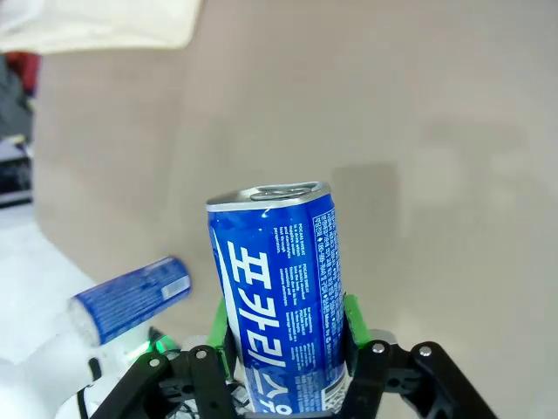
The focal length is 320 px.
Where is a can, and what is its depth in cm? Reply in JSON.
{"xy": [274, 231], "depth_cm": 9.9}
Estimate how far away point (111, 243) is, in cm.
39.8
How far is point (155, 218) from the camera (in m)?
0.35
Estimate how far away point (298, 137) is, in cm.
25.7
